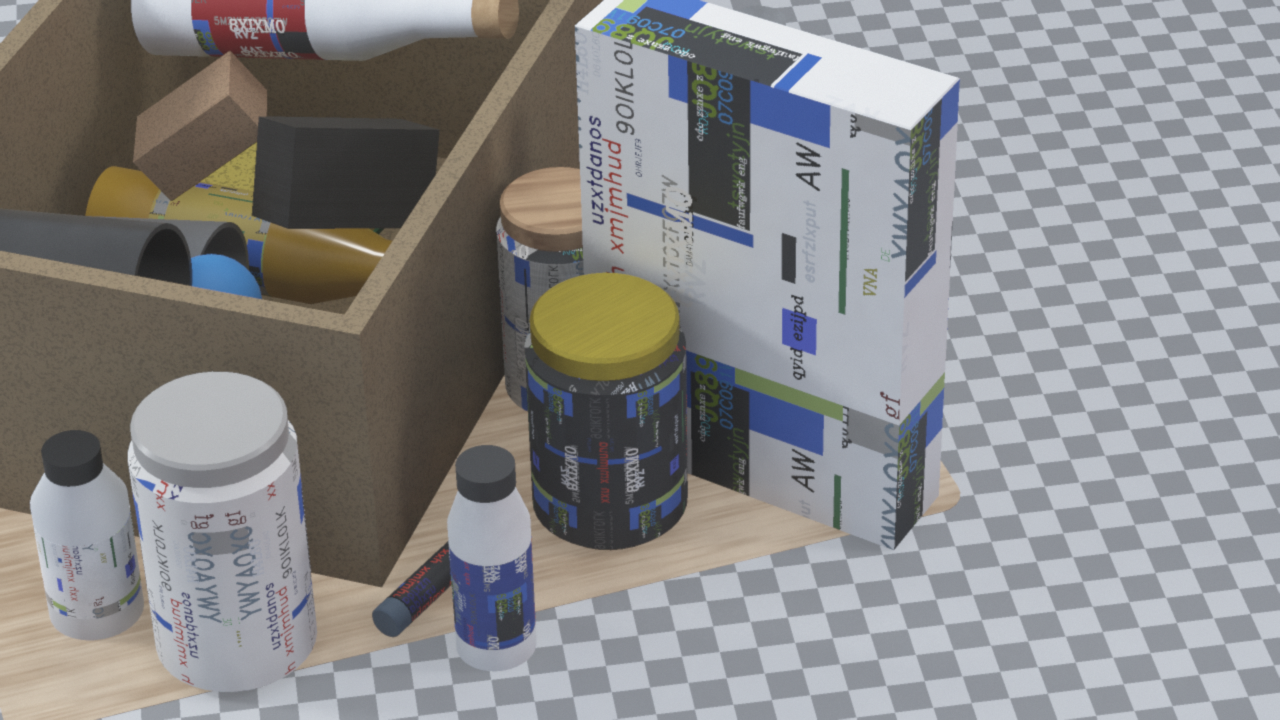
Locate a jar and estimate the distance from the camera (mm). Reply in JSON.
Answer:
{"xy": [607, 411], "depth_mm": 1677}

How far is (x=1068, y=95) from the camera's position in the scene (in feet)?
6.85

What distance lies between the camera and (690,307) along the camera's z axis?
171.9 cm

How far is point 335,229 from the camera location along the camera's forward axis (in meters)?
1.89

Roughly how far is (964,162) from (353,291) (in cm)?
40.6

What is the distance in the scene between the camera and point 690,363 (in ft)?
5.72

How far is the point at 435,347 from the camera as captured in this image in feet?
5.70

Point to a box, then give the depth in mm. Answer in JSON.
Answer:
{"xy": [781, 246], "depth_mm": 1660}

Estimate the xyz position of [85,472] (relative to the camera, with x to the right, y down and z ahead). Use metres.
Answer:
(-0.282, 0.057, 1.640)

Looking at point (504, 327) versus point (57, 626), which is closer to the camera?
point (57, 626)

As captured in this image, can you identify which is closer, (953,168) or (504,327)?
(953,168)

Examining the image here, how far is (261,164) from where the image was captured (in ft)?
6.09

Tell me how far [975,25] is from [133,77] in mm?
565

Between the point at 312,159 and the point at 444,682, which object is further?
the point at 312,159

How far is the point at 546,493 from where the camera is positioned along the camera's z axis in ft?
5.68

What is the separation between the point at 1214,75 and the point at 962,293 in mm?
297

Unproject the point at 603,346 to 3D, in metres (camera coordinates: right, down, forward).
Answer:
(-0.019, -0.007, 1.670)

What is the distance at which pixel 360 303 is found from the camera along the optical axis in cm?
163.9

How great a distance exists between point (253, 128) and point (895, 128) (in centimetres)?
46.5
